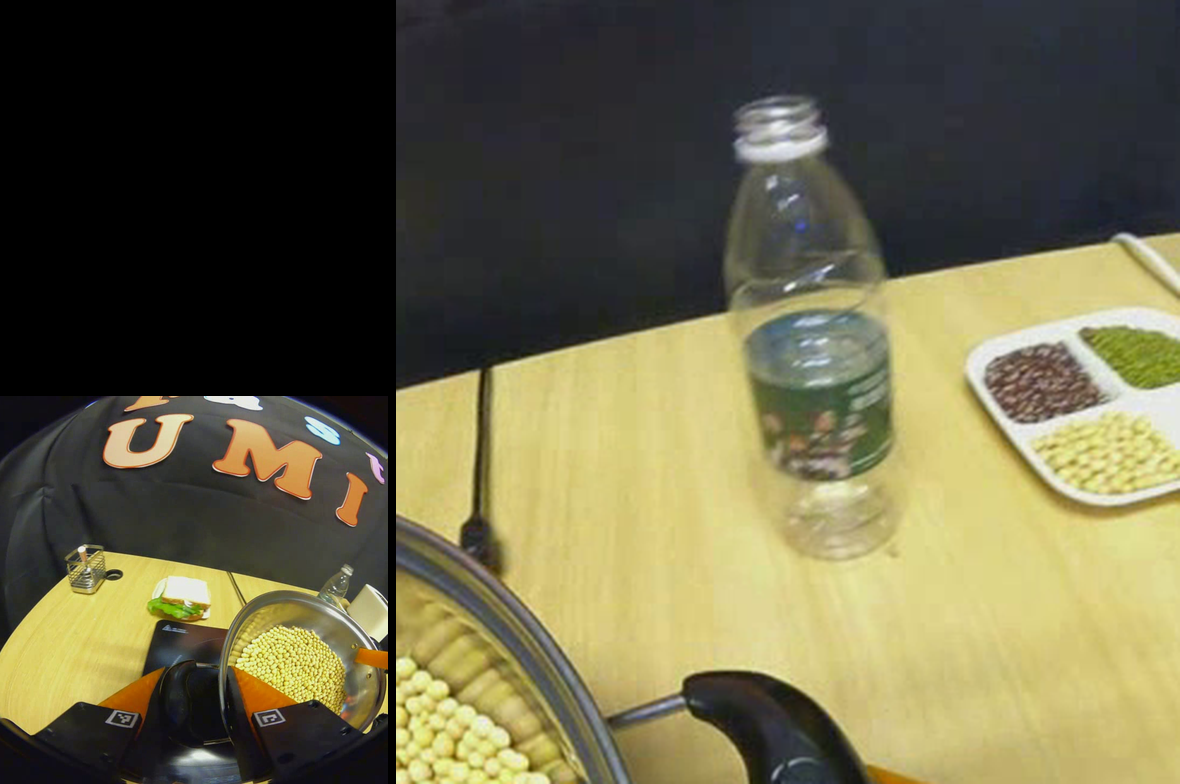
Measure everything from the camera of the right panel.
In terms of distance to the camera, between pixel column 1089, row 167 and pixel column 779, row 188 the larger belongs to pixel column 1089, row 167.
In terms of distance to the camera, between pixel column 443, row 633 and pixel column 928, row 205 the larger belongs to pixel column 928, row 205.
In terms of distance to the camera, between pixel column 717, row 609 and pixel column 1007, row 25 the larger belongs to pixel column 1007, row 25.
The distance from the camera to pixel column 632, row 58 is 0.481 meters.
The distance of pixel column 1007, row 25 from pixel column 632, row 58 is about 0.287 meters.
